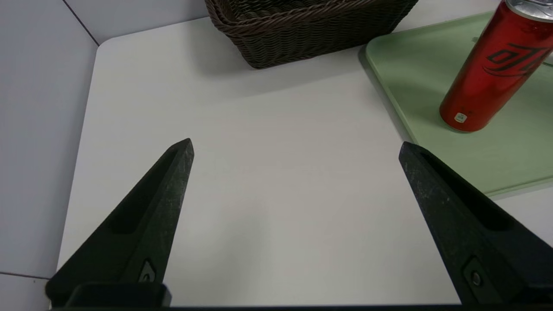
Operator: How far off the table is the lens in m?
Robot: The camera is at 0.298 meters.
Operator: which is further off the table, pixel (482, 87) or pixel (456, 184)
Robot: It's pixel (456, 184).
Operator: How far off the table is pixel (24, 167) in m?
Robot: It's 0.055 meters up.
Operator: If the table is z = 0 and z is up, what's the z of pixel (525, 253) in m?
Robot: It's 0.222 meters up.
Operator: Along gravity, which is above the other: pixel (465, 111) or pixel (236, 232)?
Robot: Pixel (465, 111) is higher.
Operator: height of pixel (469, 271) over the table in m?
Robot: It's 0.208 meters up.
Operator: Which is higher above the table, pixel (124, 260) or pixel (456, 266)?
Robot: Pixel (124, 260) is higher.
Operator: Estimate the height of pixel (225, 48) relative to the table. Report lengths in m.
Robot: It's 0.000 meters up.
